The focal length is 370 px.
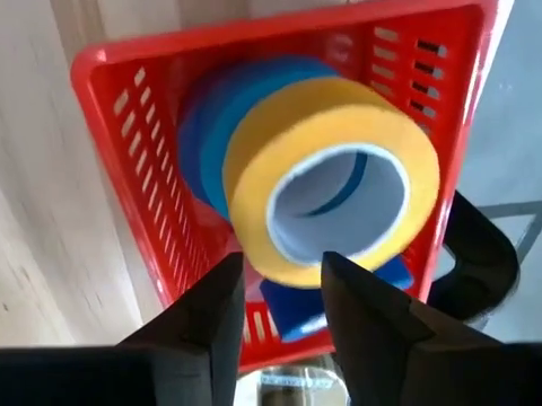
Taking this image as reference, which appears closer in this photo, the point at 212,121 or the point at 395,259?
the point at 212,121

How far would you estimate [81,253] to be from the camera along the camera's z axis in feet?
0.617

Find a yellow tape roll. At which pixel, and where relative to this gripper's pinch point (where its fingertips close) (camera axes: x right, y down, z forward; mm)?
[338, 179], offset (16, -26, 12)

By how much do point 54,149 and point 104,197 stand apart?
31 millimetres

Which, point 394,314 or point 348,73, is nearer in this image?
point 394,314

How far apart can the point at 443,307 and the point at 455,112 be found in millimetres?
128

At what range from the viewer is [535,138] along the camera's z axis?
1333mm

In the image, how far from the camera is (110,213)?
0.177m

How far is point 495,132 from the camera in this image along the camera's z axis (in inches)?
50.41

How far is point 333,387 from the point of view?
275 millimetres

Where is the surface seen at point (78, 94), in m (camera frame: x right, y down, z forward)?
(-0.048, -0.027, 0.088)

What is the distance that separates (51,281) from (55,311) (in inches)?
1.03

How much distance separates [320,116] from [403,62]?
6.2 centimetres

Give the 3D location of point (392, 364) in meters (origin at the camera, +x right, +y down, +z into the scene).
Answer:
(0.021, 0.028, 0.065)

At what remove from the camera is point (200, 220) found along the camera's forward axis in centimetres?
18.1

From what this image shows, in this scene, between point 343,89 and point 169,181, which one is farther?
point 169,181

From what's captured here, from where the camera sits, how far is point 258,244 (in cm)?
10.3

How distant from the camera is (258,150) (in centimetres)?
8.9
